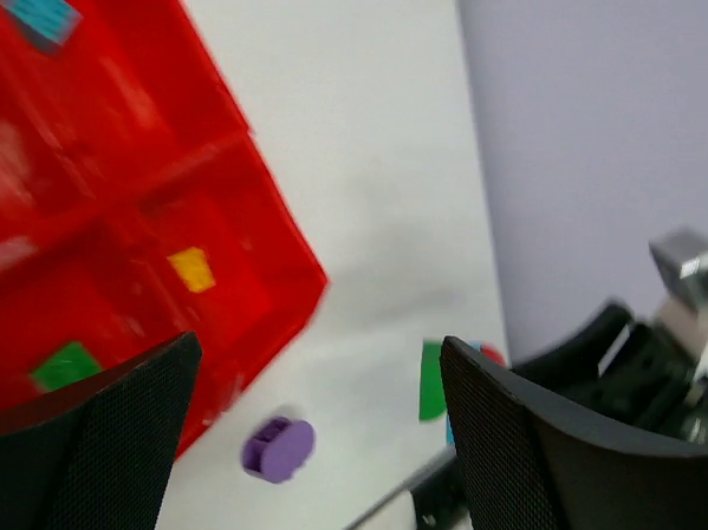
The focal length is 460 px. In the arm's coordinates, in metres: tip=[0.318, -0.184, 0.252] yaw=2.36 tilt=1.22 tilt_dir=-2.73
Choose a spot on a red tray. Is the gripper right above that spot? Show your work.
Red tray: pixel (80, 236)
Spot straight below the gripper: (87, 352)
Gap right in the picture ≈ -0.025 m
Gap up in the picture ≈ 0.064 m
Picture right, in the arm's axes = (cos(yaw), sin(yaw)) = (cos(2.36), sin(2.36)) = (-0.710, 0.704)
Picture up, in the arm's axes = (-sin(yaw), cos(yaw)) = (-0.704, -0.710)
Move = gap right × picture right + gap up × picture up = -0.025 × (-0.710, 0.704) + 0.064 × (-0.704, -0.710) = (-0.027, -0.063) m
Goal = tip + move = (0.318, -0.184) + (-0.027, -0.063) = (0.291, -0.247) m
Distance to move = √((-0.027)² + (-0.063)²) = 0.069 m
Lined up (within 0.02 m)? 0.069 ≥ 0.02, so no
